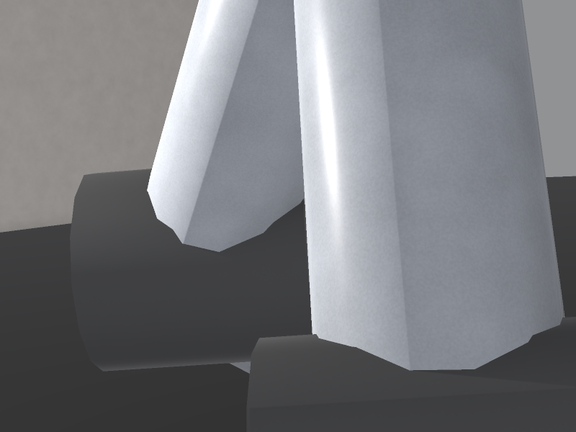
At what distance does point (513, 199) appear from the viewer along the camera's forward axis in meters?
0.28

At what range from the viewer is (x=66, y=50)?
4.22 m

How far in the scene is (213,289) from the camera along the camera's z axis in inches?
17.65

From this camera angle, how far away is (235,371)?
1161 mm

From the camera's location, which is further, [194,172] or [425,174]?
[194,172]

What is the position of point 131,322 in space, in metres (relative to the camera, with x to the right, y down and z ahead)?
(-0.069, 0.047, 0.455)

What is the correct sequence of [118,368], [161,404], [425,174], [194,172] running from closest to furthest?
[425,174]
[194,172]
[118,368]
[161,404]

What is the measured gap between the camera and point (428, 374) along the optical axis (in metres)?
0.26

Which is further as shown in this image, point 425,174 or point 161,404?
point 161,404

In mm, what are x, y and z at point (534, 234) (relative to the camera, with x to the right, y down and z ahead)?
(68, 5, 287)

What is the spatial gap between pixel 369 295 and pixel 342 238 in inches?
0.76

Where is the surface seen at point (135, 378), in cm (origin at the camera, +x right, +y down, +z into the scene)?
(-17.2, 18.3, 116.6)

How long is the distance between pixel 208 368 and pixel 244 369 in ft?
2.21

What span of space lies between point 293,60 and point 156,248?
4.17 inches

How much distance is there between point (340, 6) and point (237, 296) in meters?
0.17

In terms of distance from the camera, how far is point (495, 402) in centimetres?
25.4

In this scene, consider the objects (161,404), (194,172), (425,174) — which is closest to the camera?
(425,174)

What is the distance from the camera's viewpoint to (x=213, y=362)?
0.48m

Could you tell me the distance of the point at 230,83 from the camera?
411 mm

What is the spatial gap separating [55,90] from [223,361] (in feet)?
12.65

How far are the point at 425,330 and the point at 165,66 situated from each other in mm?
4387

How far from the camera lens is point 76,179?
13.950 ft
